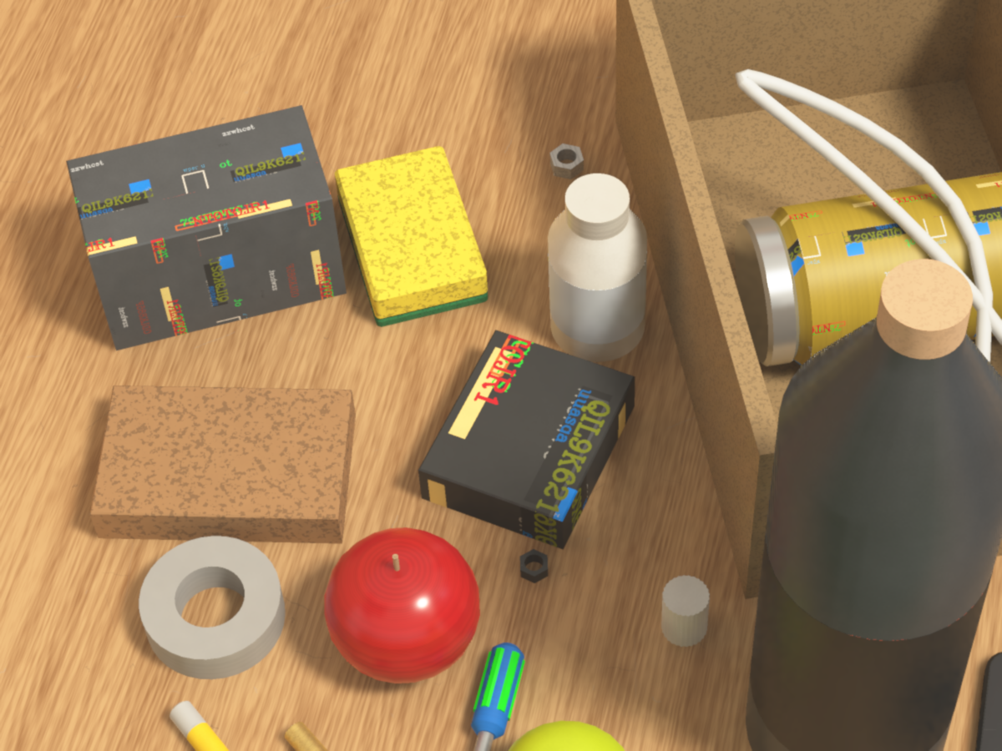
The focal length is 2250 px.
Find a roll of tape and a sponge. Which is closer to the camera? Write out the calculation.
Roll of tape: pixel (223, 640), depth ≈ 101.1 cm
Sponge: pixel (411, 236), depth ≈ 113.6 cm
Comparison: 101.1 < 113.6
Answer: roll of tape
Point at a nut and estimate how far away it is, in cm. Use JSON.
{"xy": [566, 168], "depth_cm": 118.0}
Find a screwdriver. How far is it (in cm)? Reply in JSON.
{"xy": [497, 693], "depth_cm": 99.4}
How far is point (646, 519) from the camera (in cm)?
106.2
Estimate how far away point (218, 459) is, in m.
1.063
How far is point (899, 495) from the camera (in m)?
0.776
